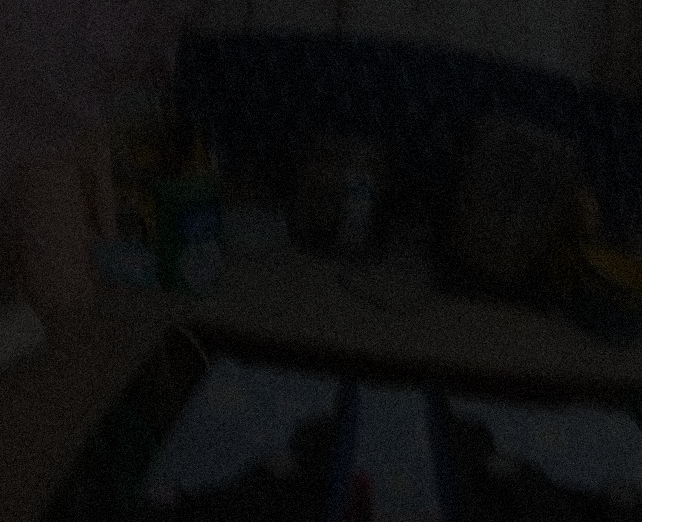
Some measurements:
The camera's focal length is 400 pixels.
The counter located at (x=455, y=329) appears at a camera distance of 666 mm.
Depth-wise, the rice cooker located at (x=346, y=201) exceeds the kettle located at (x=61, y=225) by 318 mm.
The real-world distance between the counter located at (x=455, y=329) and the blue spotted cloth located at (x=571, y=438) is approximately 284 mm.
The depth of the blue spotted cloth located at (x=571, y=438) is 449 mm.
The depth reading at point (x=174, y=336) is 723 mm.
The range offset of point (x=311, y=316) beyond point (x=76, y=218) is 137 mm.
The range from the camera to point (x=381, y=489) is 380 mm.
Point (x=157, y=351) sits 648 mm from the camera.
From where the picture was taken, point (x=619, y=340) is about 642 mm away.
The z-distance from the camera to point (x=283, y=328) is 627 mm.
